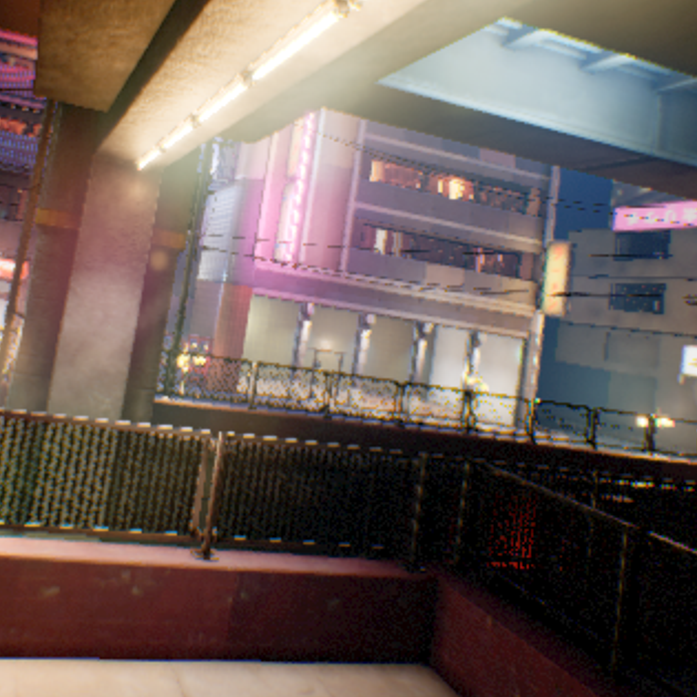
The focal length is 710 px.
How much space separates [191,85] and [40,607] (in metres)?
5.93

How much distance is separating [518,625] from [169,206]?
1063 centimetres

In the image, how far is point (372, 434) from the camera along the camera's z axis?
20.8 meters

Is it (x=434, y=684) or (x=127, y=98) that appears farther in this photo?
(x=127, y=98)

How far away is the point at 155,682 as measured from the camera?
7.11m

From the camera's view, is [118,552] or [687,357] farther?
[687,357]

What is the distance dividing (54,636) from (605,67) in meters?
12.6

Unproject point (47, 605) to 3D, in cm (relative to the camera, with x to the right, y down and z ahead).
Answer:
(-294, 242, 696)

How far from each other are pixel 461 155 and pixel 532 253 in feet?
19.4

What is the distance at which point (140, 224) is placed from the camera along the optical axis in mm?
14409

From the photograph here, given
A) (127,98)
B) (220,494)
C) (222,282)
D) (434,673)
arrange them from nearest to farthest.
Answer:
(220,494) → (434,673) → (127,98) → (222,282)

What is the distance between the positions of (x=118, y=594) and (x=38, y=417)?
190 centimetres

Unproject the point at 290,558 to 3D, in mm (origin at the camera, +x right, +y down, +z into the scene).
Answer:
(-722, 2229, 8380)

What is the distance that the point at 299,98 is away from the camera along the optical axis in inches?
405

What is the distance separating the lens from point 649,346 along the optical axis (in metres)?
43.5

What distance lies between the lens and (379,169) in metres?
34.2

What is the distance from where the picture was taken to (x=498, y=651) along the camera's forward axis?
794cm

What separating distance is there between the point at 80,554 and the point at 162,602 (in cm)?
98

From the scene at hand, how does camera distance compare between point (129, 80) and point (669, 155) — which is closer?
point (129, 80)

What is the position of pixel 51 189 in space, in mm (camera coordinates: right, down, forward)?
(-6285, -3366, 13845)

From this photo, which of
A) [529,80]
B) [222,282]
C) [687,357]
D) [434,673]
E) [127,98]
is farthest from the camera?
[687,357]

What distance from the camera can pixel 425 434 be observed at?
21.6 m

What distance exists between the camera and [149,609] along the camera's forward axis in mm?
7426
